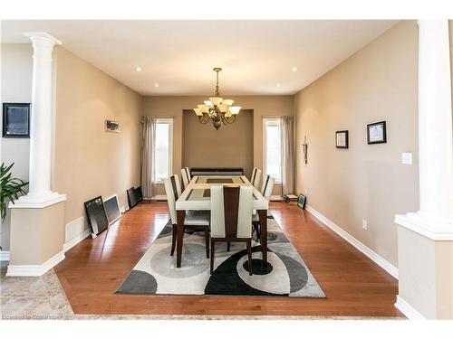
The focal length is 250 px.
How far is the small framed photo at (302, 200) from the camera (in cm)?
564.1
